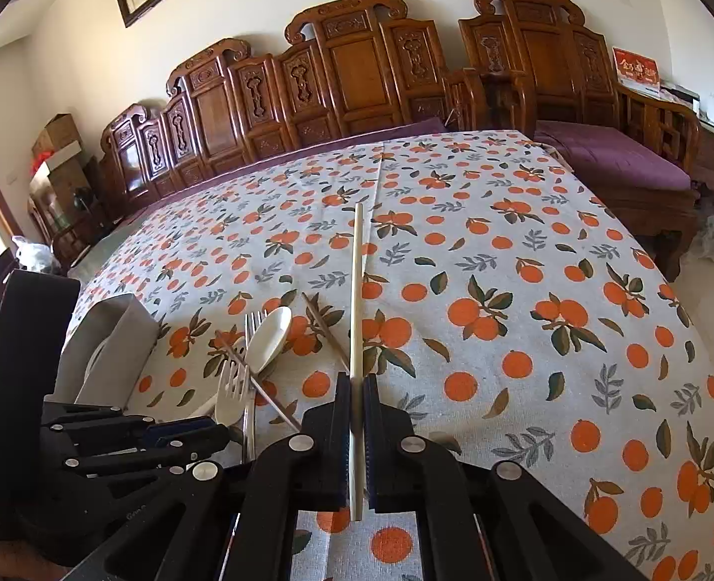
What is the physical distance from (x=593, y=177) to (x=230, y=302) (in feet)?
2.729

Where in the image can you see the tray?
(108, 340)

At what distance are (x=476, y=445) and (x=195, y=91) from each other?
169.8cm

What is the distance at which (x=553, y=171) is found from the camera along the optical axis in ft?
1.191

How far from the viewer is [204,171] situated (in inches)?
53.10

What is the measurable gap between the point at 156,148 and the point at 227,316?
5.413ft

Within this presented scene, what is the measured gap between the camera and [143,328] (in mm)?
272

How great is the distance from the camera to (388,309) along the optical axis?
24.0cm

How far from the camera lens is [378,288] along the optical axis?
0.263 m

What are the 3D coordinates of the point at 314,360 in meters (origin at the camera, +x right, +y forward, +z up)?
(-0.032, 0.220, -0.051)

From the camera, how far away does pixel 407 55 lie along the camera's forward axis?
0.951 m

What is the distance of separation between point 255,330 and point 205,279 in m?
0.148

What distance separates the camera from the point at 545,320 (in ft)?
0.636

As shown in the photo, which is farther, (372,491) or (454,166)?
(454,166)

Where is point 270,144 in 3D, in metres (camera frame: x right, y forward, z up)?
(-0.388, 1.240, 0.661)

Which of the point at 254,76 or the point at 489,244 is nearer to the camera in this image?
the point at 489,244

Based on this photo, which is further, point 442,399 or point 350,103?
point 350,103

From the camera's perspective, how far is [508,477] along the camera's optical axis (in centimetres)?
6.0
